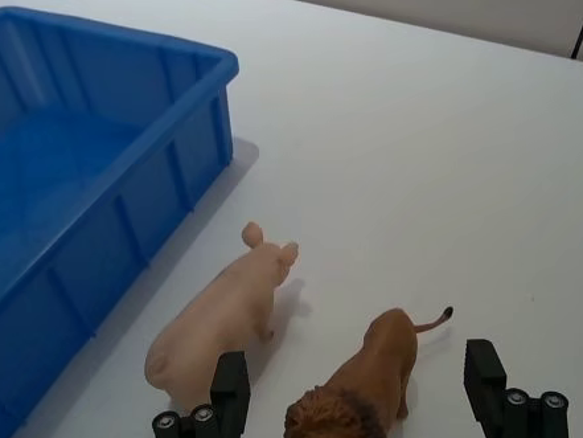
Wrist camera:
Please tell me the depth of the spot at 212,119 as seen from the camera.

The camera is 31.5 centimeters from the spot at 212,119.

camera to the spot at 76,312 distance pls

Maybe 24.3 centimeters.

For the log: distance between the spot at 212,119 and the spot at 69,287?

Around 13.0 centimeters.

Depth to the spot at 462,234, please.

Somewhere near 30.5 centimeters.

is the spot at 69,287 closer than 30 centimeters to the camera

yes

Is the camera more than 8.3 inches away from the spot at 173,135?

yes

